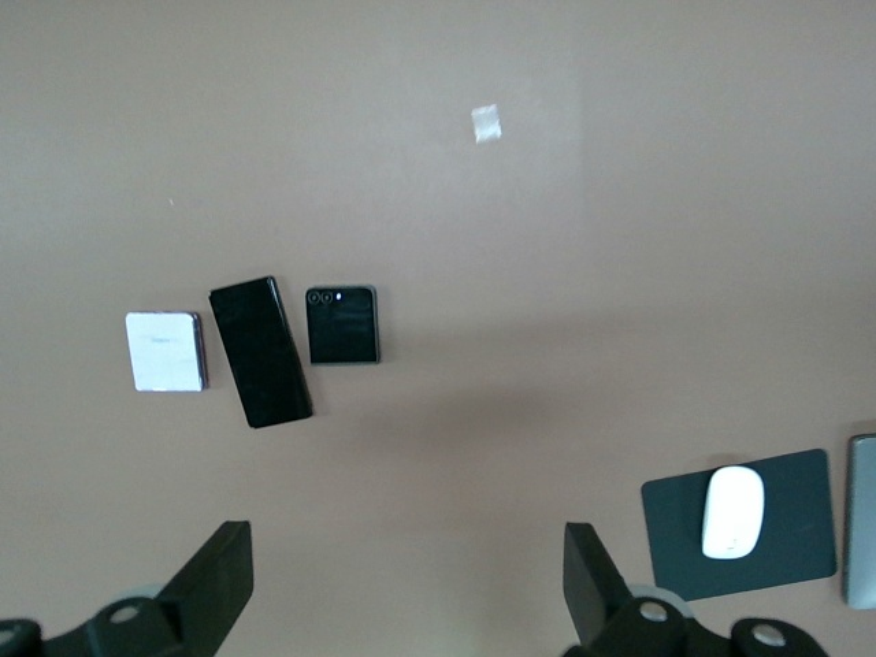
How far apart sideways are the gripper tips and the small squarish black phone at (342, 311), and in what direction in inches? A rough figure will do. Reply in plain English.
4 inches left to line up with the small squarish black phone at (342, 311).

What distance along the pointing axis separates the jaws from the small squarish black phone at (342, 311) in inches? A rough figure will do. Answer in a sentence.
I'd say 16 inches.

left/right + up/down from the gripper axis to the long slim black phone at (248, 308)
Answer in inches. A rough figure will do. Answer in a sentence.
To center the long slim black phone at (248, 308) on the tool axis, the gripper moves 8 inches left and 2 inches up.

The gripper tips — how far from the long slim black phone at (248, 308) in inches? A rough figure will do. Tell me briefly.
17 inches.

